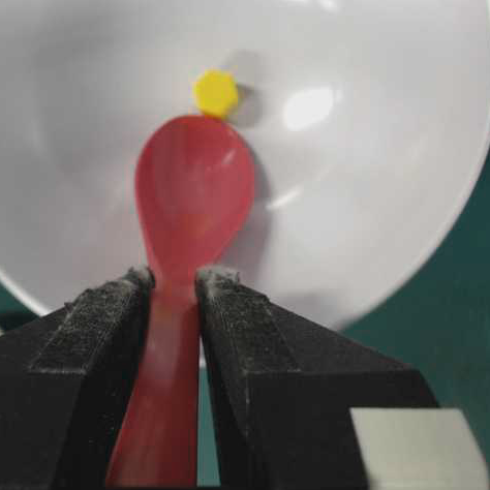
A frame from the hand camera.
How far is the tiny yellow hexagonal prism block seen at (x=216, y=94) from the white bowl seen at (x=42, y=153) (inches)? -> 2.3 inches
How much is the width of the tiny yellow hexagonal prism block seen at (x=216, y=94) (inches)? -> 0.6 inches
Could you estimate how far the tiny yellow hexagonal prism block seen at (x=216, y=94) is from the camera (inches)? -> 8.3 inches
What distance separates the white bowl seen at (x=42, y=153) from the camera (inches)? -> 8.3 inches
